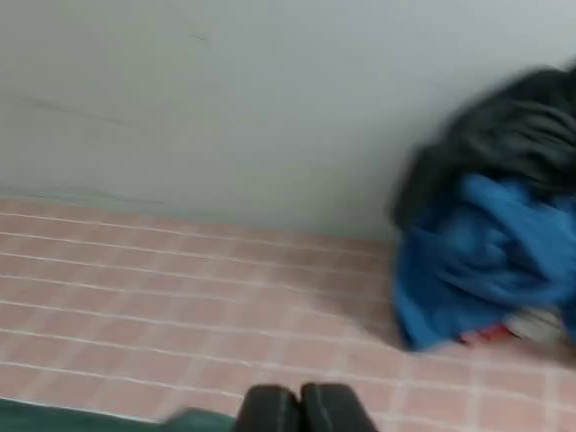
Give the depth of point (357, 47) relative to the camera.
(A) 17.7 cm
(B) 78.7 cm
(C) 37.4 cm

(B) 78.7 cm

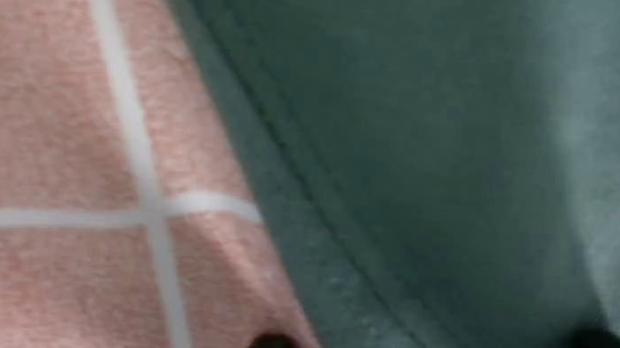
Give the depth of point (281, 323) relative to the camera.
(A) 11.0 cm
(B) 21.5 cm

(A) 11.0 cm

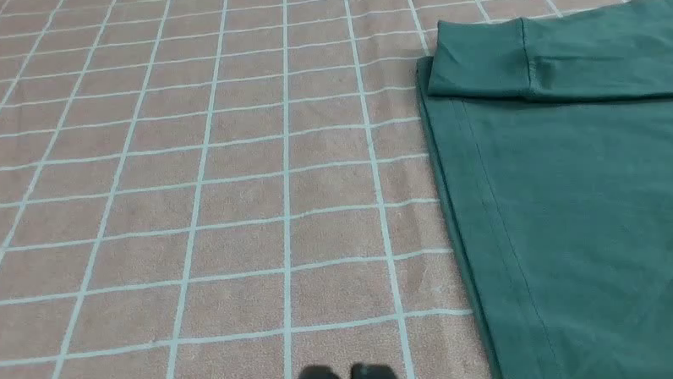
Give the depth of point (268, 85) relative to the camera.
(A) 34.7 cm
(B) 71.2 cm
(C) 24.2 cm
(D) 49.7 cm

(D) 49.7 cm

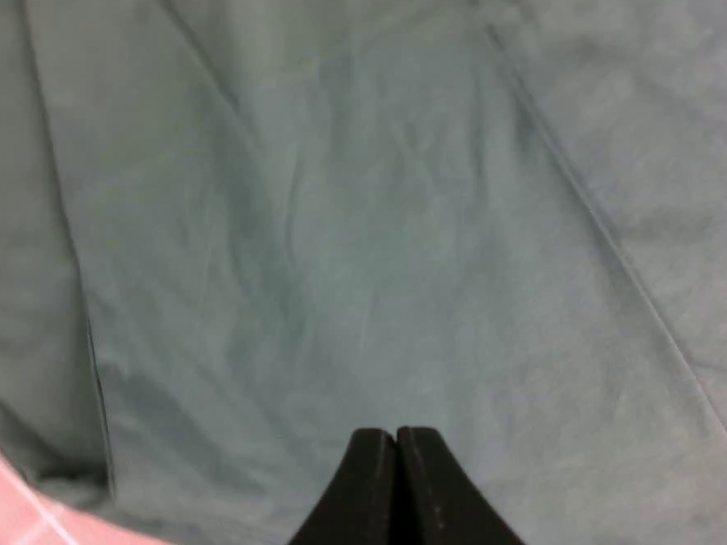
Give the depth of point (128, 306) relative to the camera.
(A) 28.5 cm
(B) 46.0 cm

(A) 28.5 cm

